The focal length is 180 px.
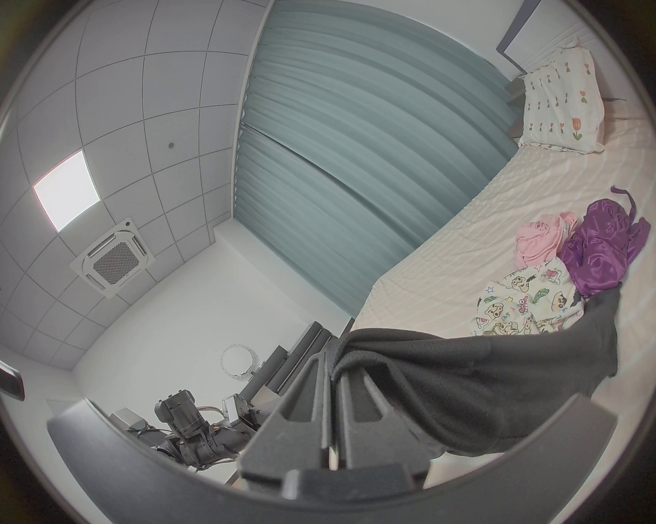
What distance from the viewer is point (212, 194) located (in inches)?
91.19

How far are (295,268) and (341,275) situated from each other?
884mm

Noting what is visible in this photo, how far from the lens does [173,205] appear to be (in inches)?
70.83

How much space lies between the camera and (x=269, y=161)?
76.11 inches

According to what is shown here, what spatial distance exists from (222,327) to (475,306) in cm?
296.9

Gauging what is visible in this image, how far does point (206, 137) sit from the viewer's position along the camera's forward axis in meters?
1.57

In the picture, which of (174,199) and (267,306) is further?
(267,306)

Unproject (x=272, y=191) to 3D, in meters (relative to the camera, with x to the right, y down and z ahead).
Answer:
(-0.740, -0.946, 2.216)

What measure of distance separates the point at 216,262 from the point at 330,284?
208.7cm

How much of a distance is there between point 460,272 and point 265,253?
282.5cm

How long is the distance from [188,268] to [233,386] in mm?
2086

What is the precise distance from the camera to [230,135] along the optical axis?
1.83 meters

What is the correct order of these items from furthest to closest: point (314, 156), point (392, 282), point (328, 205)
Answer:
point (328, 205) → point (314, 156) → point (392, 282)

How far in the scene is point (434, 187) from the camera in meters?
1.25

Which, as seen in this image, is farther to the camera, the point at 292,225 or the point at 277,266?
the point at 277,266

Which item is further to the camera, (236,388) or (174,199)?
(236,388)

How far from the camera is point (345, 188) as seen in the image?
5.559 ft

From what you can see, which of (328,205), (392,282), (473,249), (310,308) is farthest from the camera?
(310,308)

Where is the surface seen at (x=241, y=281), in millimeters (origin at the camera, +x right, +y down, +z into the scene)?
(-1495, 343, 2883)

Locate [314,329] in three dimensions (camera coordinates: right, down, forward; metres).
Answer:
(-0.197, 1.033, 2.606)

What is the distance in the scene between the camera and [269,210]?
2.46 m

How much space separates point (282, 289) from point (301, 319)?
0.63 metres

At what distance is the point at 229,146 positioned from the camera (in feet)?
6.42
